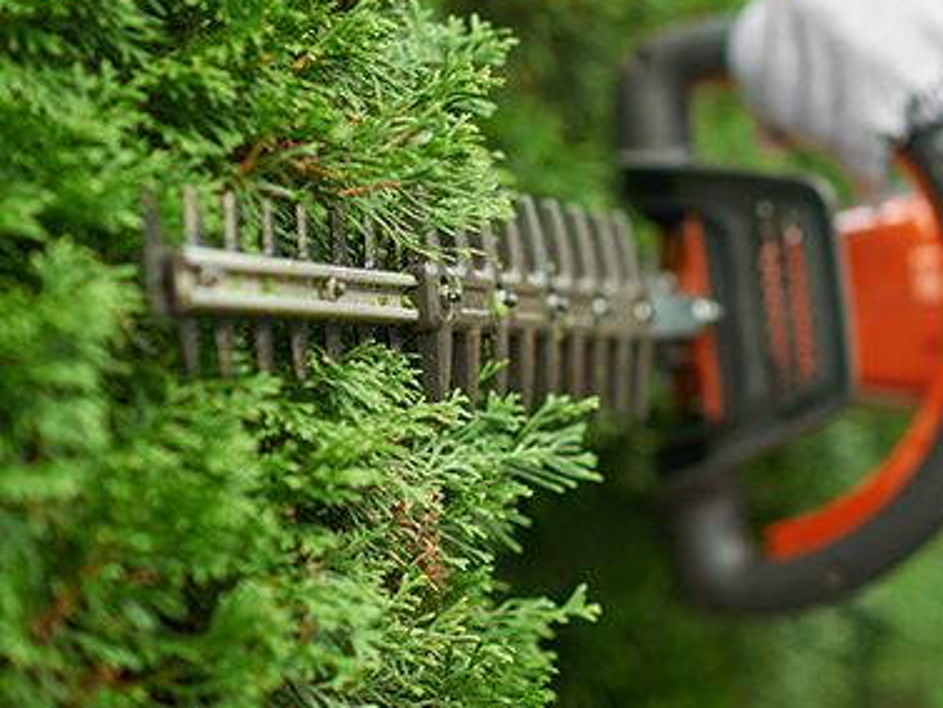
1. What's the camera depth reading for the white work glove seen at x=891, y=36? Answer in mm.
about 1324 millimeters
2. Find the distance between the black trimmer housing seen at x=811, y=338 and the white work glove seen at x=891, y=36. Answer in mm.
about 145 millimeters
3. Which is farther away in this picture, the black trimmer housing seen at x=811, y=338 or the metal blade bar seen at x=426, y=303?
the black trimmer housing
